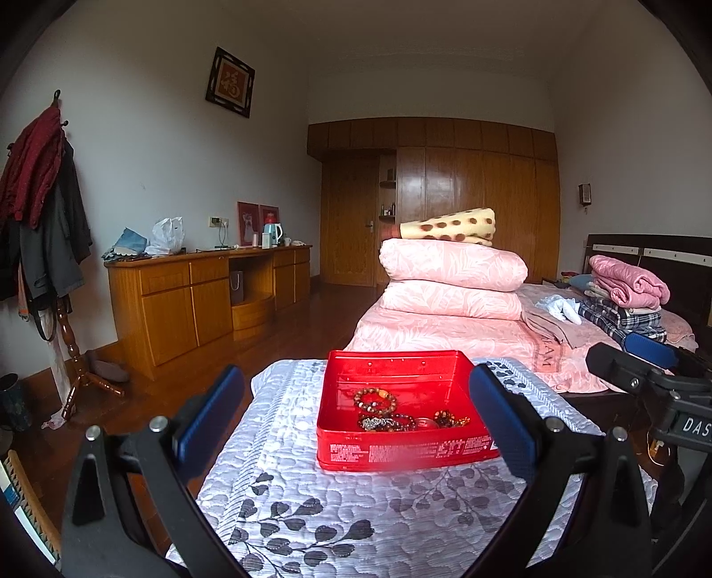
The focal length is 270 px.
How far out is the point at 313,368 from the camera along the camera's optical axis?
54.4 centimetres

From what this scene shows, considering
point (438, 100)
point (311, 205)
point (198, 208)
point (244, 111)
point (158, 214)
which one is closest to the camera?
point (158, 214)

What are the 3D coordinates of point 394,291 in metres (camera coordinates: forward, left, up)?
(1.191, -0.163, 0.006)

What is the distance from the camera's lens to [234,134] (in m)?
2.199

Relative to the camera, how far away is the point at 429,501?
0.225 m

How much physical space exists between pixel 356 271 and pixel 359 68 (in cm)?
334.6

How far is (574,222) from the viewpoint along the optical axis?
2507 mm

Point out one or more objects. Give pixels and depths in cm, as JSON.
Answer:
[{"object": "quilted cloth", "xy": [312, 511], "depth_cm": 21.1}, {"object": "red tin", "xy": [403, 449], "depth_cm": 27.0}]

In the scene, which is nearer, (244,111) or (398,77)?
(244,111)

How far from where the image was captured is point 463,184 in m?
3.244

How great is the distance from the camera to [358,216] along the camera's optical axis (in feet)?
13.654

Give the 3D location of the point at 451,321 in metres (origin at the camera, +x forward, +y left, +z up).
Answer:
(1.063, -0.383, -0.118)

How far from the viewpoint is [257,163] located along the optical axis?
8.782 feet

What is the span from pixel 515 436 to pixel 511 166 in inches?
156.28

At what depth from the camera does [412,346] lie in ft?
3.095

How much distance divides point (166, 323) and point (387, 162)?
3526 millimetres

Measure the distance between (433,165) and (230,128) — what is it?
255.8 centimetres

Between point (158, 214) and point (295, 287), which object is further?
point (295, 287)
